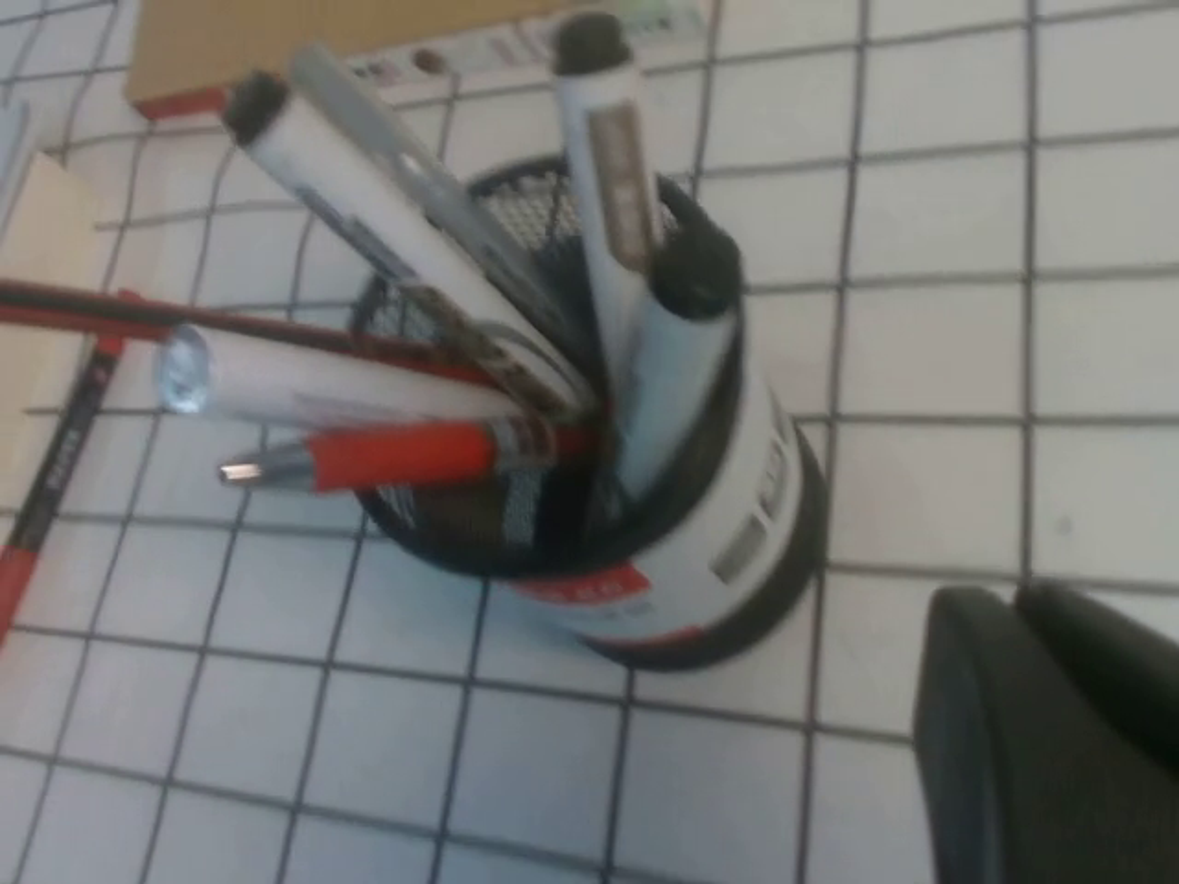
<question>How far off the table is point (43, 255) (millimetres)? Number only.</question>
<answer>17</answer>
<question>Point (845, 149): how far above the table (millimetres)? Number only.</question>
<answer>0</answer>
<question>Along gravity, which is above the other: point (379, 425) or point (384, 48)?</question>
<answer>point (379, 425)</answer>
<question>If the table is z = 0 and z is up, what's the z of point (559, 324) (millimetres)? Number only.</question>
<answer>74</answer>
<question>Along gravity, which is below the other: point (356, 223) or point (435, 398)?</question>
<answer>point (435, 398)</answer>
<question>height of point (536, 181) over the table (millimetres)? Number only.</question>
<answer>95</answer>
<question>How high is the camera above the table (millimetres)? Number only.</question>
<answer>278</answer>
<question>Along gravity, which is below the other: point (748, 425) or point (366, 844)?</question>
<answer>point (366, 844)</answer>
